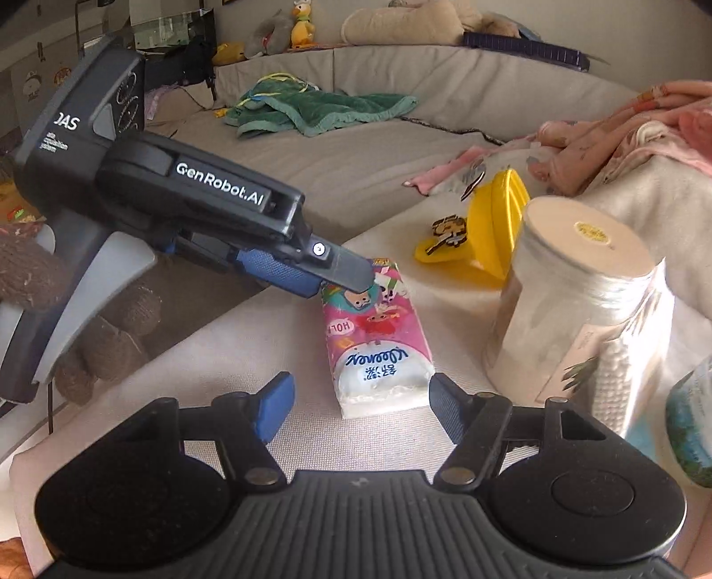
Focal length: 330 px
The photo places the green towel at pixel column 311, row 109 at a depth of eighty-seven centimetres.
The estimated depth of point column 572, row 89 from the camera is fifty-nine centimetres.
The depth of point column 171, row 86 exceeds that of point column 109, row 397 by one hundred twenty-nine centimetres.
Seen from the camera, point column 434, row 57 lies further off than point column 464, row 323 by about fifty-eight centimetres.
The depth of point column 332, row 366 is eighteen centimetres.
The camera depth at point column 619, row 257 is eleven centimetres.
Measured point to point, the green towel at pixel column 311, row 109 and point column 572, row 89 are seventy-four centimetres apart.
